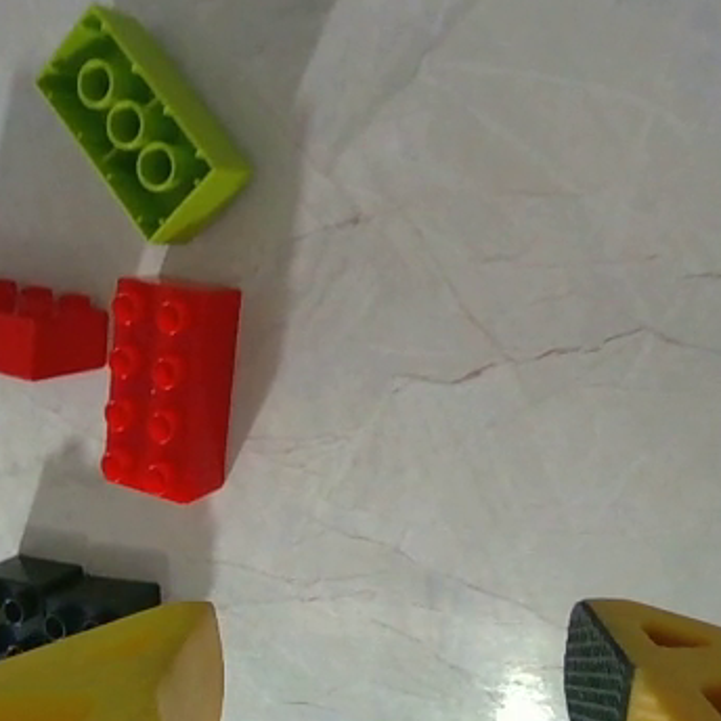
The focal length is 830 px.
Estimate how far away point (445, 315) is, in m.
0.22
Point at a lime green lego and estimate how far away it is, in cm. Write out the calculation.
Location: (147, 133)
Endpoints: (71, 32), (211, 218)
Apparent span = √((211 − 71)² + (218 − 32)²) = 233 px
True span ≈ 6.7 cm
Depth = focal length × true span ÷ apparent span = 830 × 6.7 ÷ 233 = 23.9 cm
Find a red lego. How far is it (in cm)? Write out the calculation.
Location: (175, 332)
Endpoints: (159, 496), (178, 281)
Apparent span = √((178 − 159)² + (496 − 281)²) = 216 px
True span ≈ 6.3 cm
Depth = focal length × true span ÷ apparent span = 830 × 6.3 ÷ 216 = 24.2 cm
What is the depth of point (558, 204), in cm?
20.9
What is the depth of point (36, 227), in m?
0.28
